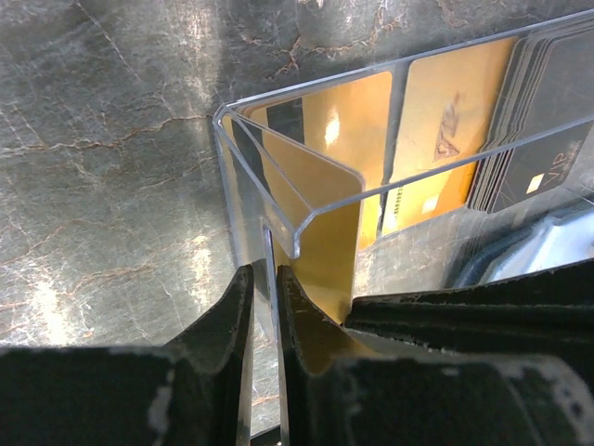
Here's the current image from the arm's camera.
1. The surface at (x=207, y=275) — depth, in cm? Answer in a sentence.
Measured from the camera, the surface at (x=207, y=275) is 17.3 centimeters away.
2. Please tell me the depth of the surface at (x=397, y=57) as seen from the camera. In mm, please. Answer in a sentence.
The distance from the camera to the surface at (x=397, y=57) is 150 millimeters.
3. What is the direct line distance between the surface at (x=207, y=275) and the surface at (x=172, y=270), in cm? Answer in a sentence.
The actual distance between the surface at (x=207, y=275) and the surface at (x=172, y=270) is close to 1.7 centimeters.
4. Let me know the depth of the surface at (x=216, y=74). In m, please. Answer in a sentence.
The range from the camera to the surface at (x=216, y=74) is 0.122 meters.
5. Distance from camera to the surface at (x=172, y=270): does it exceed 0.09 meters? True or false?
true
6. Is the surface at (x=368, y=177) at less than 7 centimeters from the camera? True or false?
false
